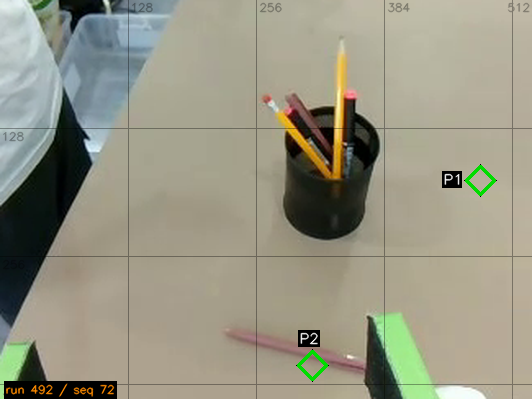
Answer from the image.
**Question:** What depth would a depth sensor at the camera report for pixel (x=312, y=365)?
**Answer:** 507 mm.

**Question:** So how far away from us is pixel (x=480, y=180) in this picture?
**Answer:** 611 mm.

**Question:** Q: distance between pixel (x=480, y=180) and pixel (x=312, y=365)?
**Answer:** 271 mm.

